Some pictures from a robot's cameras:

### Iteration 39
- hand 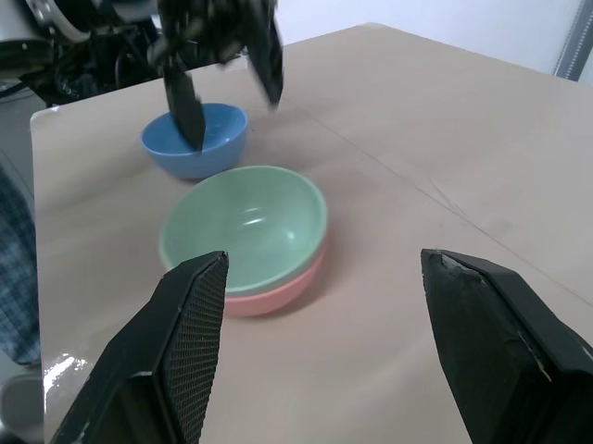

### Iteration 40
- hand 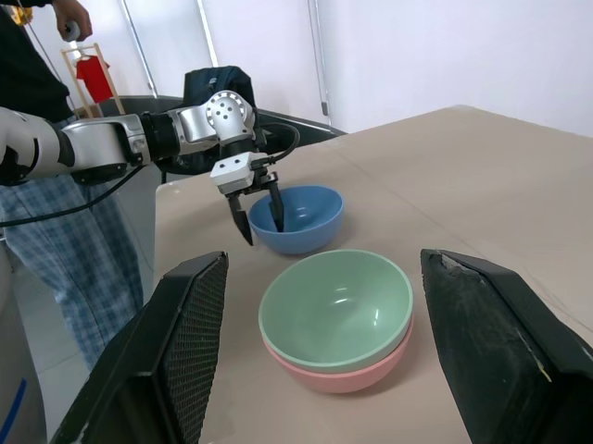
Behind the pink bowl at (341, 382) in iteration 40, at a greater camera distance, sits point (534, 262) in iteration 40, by 5.1in.
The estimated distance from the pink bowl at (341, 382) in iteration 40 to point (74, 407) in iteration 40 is 9.7in.
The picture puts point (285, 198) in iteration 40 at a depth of 21.0in.
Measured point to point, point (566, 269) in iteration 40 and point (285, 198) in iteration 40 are 13.7in apart.
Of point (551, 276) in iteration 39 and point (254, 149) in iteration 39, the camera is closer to point (551, 276) in iteration 39.
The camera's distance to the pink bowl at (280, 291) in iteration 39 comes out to 10.2in.
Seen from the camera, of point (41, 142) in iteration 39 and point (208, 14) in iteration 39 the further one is point (41, 142) in iteration 39.
